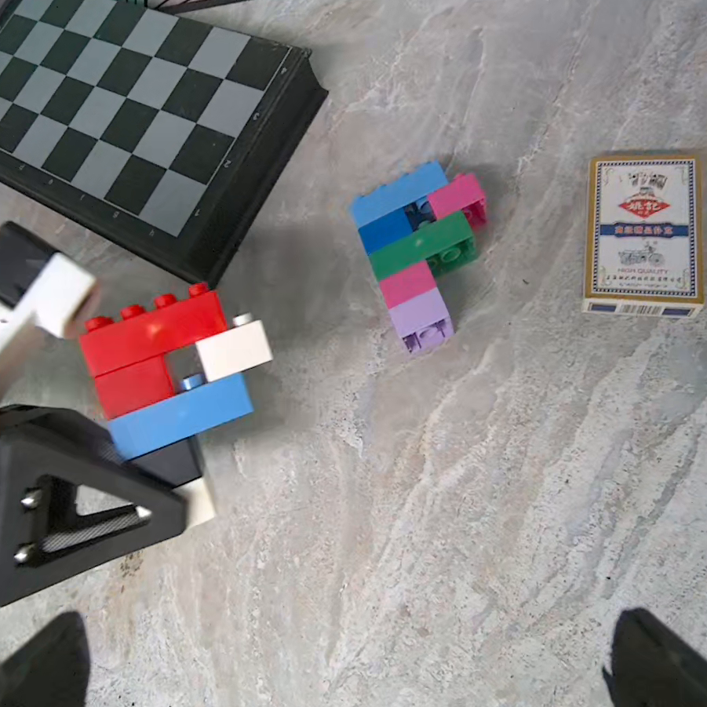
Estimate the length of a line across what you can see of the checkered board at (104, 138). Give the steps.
Real span ≈ 17.9 cm
Edge pixels: (64, 214), (171, 16)
Apparent span = √((171 - 64)² + (214 - 16)²) = 225 px
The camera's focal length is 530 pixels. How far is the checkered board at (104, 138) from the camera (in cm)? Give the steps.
Distance = focal length × real span / apparent span = 530 × 17.9 / 225 = 42.2 cm
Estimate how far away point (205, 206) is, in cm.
36.6
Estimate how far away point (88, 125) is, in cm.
42.4
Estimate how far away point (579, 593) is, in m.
0.268
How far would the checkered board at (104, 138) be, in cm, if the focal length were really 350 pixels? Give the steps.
Distance = focal length × real span / apparent span = 350 × 17.9 / 225 = 27.8 cm
